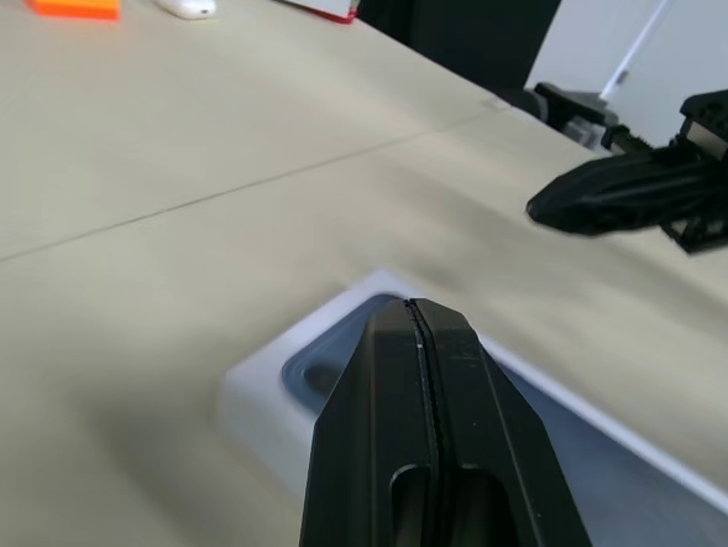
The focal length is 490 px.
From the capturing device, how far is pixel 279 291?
215 millimetres

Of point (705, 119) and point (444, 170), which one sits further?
point (444, 170)

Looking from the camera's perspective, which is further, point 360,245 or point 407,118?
point 407,118

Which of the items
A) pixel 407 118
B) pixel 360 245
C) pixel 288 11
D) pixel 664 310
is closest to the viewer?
pixel 360 245

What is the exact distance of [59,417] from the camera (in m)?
0.15

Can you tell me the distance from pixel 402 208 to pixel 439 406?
256 millimetres

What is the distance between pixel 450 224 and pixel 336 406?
0.26 m

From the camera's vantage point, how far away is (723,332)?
336 mm

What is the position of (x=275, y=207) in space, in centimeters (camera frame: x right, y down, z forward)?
(-4.9, -3.6, 26.8)

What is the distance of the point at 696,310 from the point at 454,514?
367 mm

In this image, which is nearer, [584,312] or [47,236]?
[47,236]

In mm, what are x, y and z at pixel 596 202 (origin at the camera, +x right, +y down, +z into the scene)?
(90, -28, 188)

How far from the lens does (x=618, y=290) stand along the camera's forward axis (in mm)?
327

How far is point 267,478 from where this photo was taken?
150mm

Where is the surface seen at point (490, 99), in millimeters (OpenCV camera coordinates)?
(158, -218, 608)

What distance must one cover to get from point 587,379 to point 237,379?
0.17m

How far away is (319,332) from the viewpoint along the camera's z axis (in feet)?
0.63

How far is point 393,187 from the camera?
33.2 cm

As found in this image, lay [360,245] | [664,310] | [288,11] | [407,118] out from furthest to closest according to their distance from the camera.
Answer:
[288,11]
[407,118]
[664,310]
[360,245]

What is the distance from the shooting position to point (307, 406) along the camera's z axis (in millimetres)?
164

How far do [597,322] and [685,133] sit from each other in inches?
4.86

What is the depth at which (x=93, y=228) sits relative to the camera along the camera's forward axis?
0.21m

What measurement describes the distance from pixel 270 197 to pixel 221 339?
114 mm
